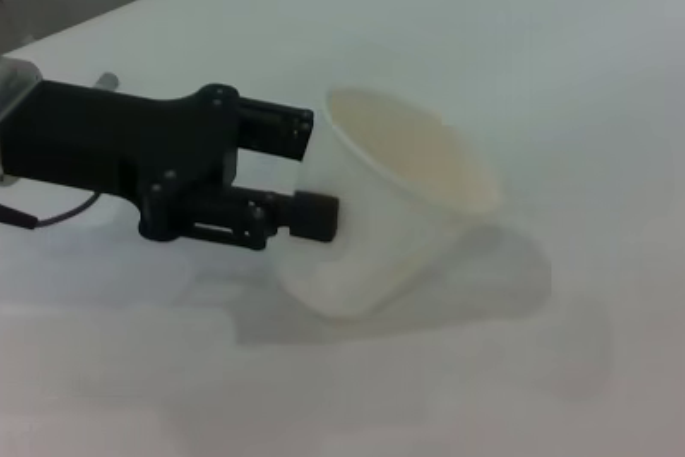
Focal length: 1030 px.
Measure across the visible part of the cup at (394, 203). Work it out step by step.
Actual size ~ 10.1 cm
Endpoints: (355, 318), (427, 111)
Apparent size = sqrt((427 - 355)**2 + (318 - 111)**2) = 219 px
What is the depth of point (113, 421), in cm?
44.3
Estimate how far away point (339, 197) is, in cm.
43.9
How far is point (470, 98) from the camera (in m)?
0.599
